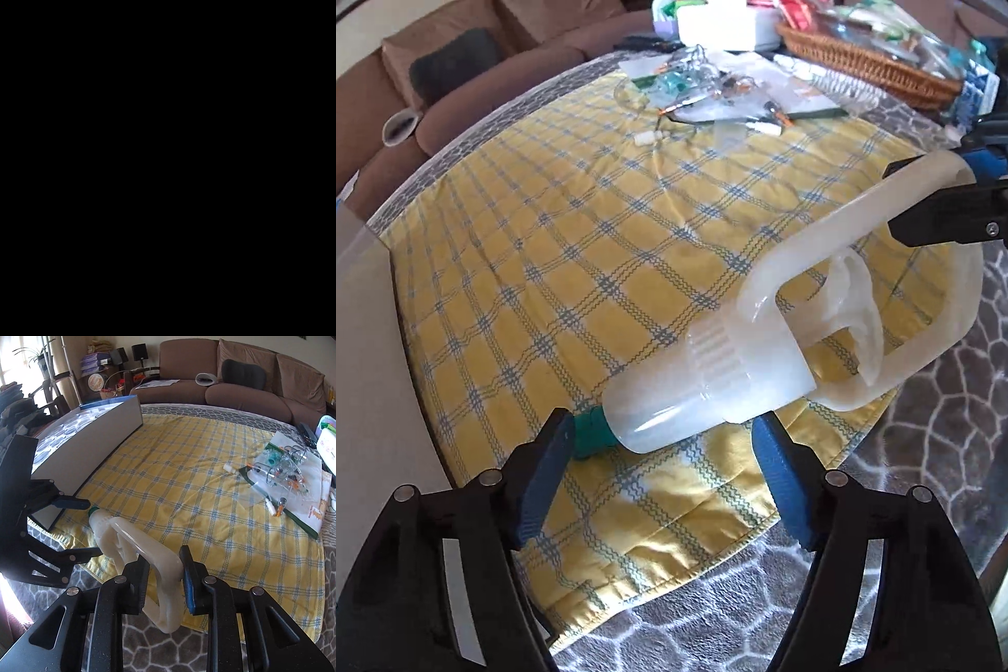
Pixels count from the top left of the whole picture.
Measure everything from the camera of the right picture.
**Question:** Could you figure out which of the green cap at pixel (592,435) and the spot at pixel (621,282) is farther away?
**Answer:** The spot at pixel (621,282)

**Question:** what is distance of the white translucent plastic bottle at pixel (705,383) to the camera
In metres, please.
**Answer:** About 0.099 metres

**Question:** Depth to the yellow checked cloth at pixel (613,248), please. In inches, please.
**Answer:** About 7.7 inches

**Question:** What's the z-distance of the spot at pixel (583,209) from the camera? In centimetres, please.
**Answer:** About 22.1 centimetres

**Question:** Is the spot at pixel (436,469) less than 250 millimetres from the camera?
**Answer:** Yes

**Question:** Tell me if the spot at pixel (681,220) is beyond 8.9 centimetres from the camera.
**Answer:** Yes

